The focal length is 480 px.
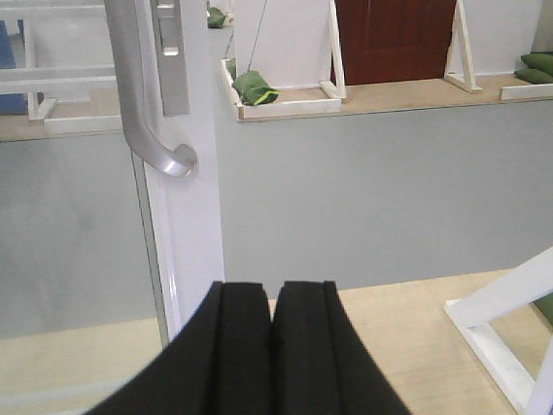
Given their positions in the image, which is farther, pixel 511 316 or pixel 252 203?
pixel 252 203

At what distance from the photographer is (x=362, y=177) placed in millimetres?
2118

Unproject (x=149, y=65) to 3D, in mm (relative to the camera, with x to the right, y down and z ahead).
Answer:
(-115, -129, 431)

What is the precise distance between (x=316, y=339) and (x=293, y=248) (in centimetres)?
157.6

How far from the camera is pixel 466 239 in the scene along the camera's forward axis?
170.1cm

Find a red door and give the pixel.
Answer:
(396, 30)

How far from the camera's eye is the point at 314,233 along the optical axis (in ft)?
5.71

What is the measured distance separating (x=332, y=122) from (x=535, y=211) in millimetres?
1170

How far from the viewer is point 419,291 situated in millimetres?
1385

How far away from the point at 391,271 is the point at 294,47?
197.3cm

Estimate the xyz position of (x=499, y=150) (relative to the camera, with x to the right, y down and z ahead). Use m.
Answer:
(1.084, -0.281, 2.346)

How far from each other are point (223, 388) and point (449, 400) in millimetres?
1137

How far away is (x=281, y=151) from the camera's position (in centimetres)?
236.2

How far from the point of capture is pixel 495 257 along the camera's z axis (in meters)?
1.61

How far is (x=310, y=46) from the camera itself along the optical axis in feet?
10.10

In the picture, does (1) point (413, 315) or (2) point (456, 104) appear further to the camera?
(2) point (456, 104)

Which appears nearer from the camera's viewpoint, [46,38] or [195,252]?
[46,38]

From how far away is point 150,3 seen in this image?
1.333 feet
